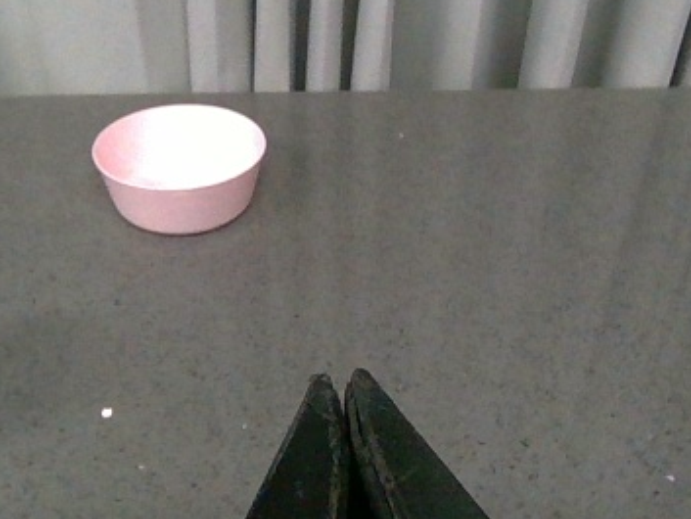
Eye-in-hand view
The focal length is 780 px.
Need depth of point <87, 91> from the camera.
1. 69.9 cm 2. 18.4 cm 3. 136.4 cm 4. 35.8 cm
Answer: 1.
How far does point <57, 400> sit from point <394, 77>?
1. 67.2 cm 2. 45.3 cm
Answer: 2.
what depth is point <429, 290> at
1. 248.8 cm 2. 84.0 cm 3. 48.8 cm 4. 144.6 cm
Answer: 3.
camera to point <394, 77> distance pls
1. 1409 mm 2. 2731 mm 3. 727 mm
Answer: 3.
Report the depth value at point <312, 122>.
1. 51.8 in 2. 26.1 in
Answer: 2.
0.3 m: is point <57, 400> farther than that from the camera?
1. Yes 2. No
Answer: 1.
